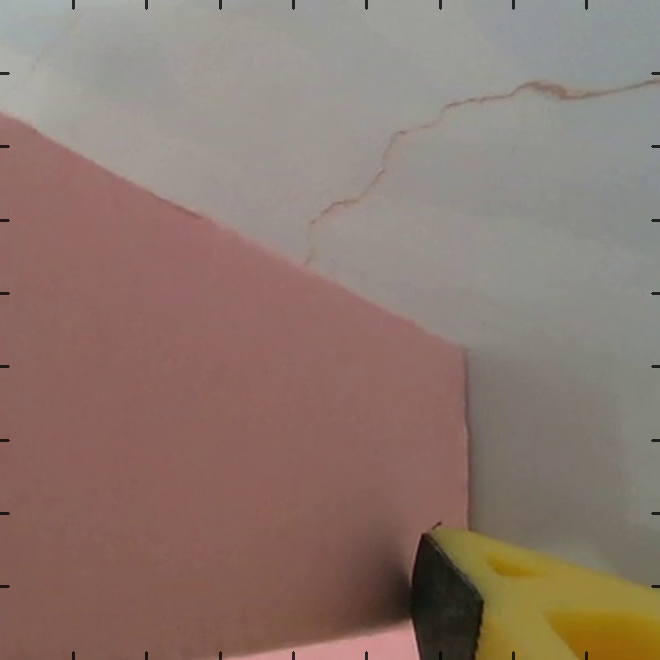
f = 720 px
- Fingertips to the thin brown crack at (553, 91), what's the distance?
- Approx. 86 mm.
